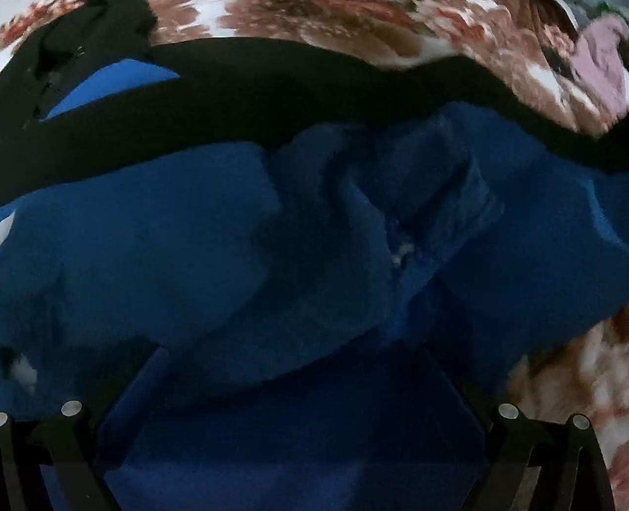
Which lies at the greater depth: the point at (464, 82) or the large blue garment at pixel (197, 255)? point at (464, 82)
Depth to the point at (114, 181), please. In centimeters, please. 12.5
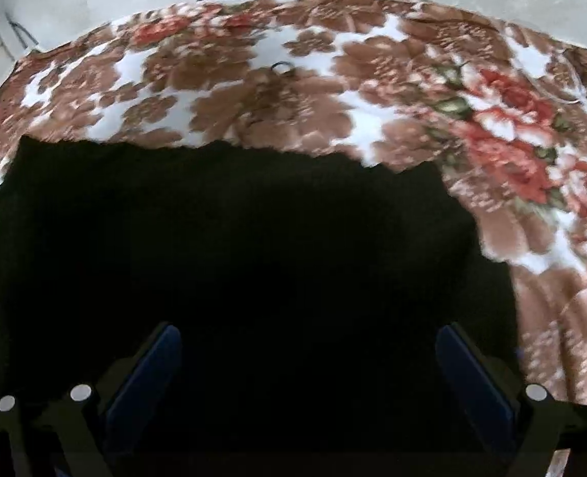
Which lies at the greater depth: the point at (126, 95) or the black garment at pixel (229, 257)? point at (126, 95)
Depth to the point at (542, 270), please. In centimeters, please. 23.1
